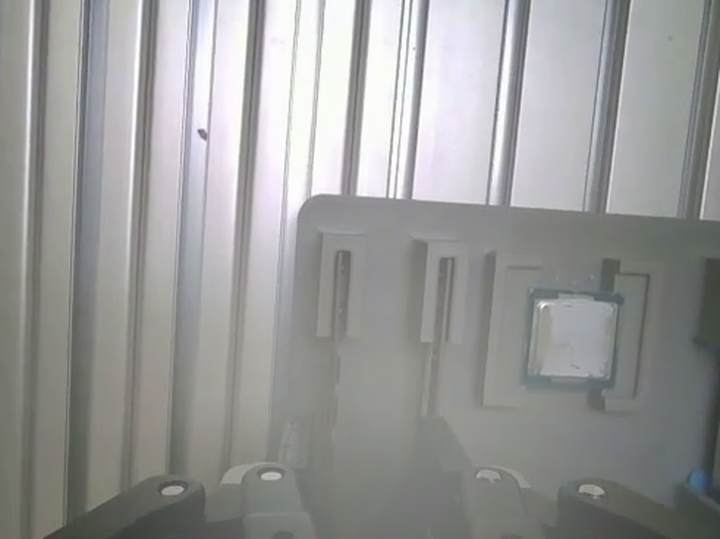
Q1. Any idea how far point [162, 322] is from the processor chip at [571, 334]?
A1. 16 centimeters

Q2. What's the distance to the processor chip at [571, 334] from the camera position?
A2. 22 centimeters

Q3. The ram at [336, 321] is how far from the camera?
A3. 20 centimeters

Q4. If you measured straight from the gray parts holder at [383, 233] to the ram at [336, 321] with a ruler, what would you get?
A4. 4 centimeters

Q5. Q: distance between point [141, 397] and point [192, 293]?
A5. 5 centimeters

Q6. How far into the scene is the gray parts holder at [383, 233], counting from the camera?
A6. 22 centimeters

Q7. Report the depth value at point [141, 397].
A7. 22 centimeters

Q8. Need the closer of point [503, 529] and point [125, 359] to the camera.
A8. Point [503, 529]

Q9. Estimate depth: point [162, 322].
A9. 22 centimeters

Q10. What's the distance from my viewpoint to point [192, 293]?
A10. 22 centimeters

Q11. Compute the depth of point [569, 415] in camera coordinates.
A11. 23 centimeters

